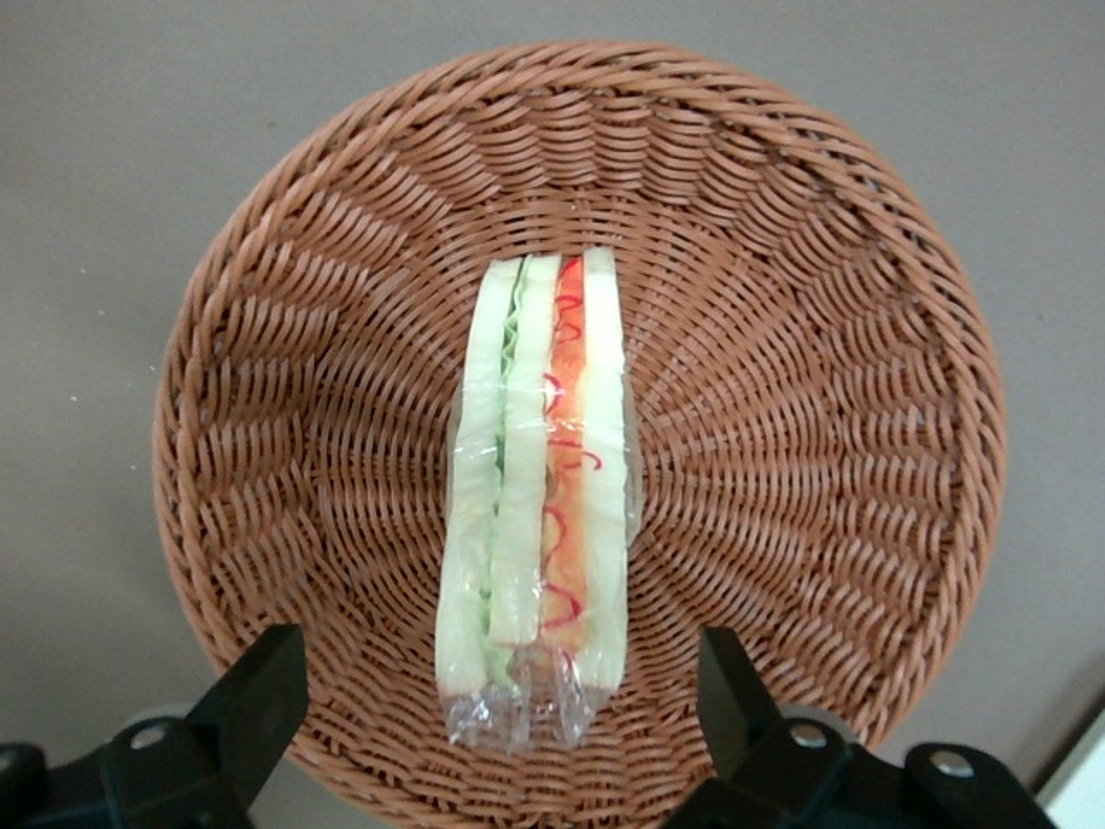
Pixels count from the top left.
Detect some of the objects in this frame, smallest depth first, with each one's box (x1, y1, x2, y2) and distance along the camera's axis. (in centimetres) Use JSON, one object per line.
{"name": "wrapped sandwich", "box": [435, 249, 639, 750], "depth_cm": 16.1}
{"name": "brown wicker basket", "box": [154, 43, 1005, 827], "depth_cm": 26.6}

